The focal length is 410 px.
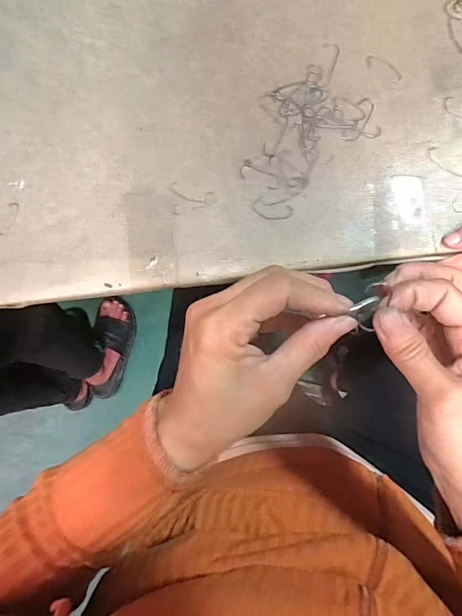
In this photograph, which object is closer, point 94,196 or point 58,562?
point 58,562

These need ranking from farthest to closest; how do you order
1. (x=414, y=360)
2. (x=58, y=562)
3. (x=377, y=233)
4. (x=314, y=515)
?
(x=377, y=233), (x=314, y=515), (x=58, y=562), (x=414, y=360)

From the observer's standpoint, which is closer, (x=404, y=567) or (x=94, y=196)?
(x=404, y=567)

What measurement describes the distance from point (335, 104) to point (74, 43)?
267 mm

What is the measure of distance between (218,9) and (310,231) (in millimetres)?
236

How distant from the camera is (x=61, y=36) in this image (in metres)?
0.394

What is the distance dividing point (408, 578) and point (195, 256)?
28.2 centimetres

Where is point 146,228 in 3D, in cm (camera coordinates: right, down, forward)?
(-7.9, -7.5, 38.1)

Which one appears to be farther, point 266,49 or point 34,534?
point 266,49

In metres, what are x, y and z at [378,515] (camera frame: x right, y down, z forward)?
(0.112, 0.155, 0.318)

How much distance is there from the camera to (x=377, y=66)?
36.3cm

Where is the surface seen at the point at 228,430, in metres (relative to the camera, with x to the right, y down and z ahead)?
(-0.001, 0.062, 0.217)

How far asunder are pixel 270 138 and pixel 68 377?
88.1 centimetres

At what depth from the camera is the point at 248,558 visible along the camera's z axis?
0.260m

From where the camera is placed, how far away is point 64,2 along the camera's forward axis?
1.294 ft

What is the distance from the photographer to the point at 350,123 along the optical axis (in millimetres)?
367

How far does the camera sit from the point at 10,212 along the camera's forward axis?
1.302ft

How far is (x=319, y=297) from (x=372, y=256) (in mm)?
189

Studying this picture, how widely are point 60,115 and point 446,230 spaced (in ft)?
1.255

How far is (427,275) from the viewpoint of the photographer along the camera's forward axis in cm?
23.1

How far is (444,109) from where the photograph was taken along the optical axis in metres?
0.359

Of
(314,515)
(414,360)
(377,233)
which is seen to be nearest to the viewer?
(414,360)

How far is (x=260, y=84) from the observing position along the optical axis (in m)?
0.371
